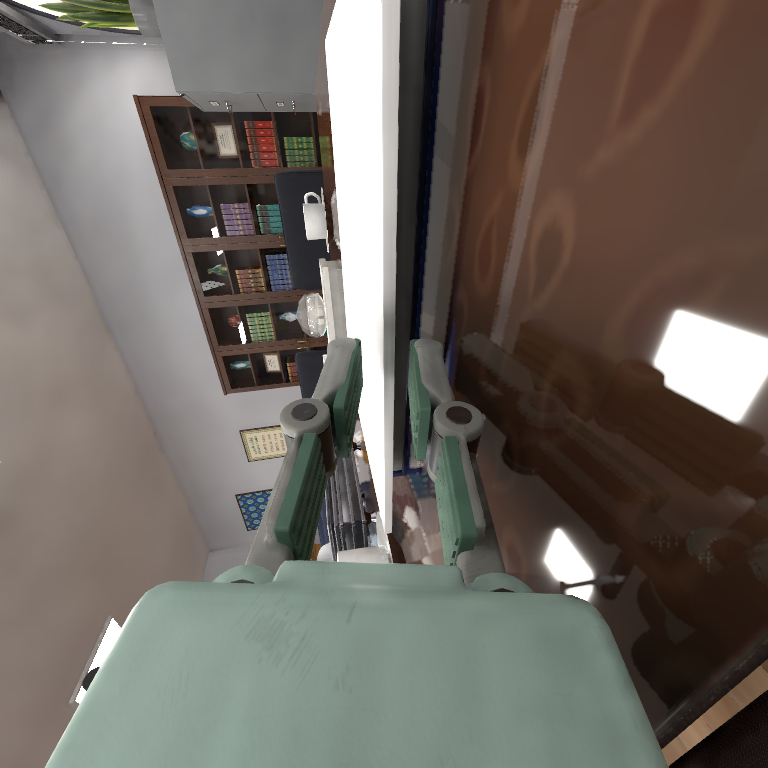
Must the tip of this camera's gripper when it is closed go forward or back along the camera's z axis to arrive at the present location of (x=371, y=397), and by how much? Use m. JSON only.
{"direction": "forward", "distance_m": 0.068}

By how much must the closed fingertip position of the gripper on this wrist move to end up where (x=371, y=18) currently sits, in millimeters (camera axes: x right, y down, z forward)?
(-4, -102, -41)

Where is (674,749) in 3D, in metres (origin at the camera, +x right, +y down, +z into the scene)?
(0.798, 1.004, 0.944)

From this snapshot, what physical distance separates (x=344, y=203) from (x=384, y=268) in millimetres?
128

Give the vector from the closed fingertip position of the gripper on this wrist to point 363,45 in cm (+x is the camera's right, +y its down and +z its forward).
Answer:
(-0.7, -10.8, -2.6)

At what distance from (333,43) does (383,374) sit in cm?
18.0

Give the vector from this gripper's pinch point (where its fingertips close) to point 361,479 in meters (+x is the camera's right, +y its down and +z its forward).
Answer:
(-0.058, 0.244, 0.742)

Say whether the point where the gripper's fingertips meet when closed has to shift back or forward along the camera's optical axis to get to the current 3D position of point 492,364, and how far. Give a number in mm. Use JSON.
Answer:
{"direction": "back", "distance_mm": 30}

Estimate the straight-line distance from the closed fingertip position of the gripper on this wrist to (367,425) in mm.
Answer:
118

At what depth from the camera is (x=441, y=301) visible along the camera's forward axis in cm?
14.5

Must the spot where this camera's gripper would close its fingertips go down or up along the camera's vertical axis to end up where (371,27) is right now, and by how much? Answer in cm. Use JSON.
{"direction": "up", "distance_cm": 10.0}

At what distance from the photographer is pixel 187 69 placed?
1470 millimetres

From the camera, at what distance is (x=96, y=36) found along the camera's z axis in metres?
2.565

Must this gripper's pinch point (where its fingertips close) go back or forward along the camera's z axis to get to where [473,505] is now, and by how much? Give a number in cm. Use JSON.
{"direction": "back", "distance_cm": 5.8}

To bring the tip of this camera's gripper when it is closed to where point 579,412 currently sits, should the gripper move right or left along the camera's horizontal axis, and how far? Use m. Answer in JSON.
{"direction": "right", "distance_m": 0.040}

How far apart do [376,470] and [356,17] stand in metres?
0.211

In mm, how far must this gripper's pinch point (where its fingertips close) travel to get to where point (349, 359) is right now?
18

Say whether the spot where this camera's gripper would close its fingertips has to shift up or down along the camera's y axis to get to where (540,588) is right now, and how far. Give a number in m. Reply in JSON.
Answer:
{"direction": "down", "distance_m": 0.057}

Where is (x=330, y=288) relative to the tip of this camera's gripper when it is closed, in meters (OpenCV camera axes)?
(-0.104, -0.185, 0.531)

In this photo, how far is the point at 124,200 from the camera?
307.5 centimetres
